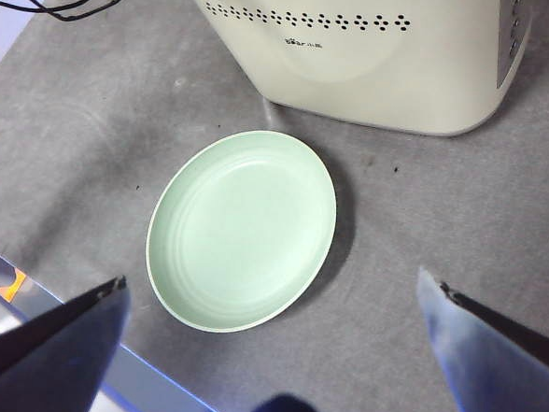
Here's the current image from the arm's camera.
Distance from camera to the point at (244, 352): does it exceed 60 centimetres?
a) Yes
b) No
b
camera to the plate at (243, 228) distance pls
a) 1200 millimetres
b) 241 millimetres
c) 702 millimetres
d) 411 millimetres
d
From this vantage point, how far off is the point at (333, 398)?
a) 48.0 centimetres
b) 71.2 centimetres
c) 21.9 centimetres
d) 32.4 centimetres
d
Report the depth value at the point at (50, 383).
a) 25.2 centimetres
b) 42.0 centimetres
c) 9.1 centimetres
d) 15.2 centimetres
c
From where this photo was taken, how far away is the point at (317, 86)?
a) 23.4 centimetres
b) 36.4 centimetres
b
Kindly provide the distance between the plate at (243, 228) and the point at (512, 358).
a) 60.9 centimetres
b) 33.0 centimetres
b
